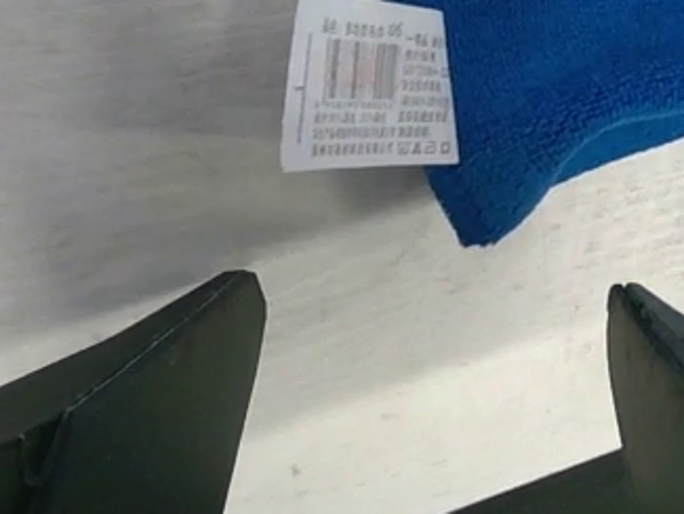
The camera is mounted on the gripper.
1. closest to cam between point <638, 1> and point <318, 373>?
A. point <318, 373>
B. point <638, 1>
B. point <638, 1>
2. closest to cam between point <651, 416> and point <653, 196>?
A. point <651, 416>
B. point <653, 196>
A. point <651, 416>
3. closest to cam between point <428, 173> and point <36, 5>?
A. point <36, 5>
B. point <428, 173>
A. point <36, 5>
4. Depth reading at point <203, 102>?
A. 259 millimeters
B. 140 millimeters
B. 140 millimeters
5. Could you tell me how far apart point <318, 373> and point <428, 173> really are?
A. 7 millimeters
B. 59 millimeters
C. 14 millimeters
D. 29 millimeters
B. 59 millimeters
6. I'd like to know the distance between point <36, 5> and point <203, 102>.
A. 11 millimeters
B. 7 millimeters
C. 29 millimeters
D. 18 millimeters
C. 29 millimeters
